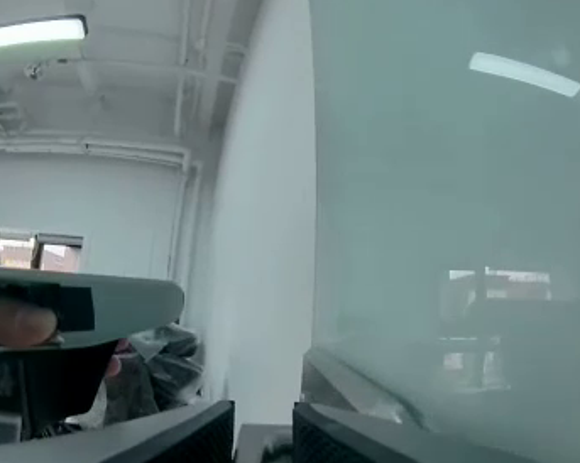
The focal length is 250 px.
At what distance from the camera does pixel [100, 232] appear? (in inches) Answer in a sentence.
Pixel [100, 232] lies at roughly 109.3 inches from the camera.
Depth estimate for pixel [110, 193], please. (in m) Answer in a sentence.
From where the picture was taken, pixel [110, 193] is about 2.916 meters away.
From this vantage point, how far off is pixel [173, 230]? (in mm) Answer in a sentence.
The distance between the lens and pixel [173, 230] is 3086 millimeters.
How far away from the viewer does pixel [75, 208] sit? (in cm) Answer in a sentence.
The z-distance from the camera to pixel [75, 208] is 271.5 centimeters.
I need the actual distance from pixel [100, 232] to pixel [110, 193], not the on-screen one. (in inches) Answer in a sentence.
Pixel [100, 232] and pixel [110, 193] are 20.9 inches apart.
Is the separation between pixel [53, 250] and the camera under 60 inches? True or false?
False
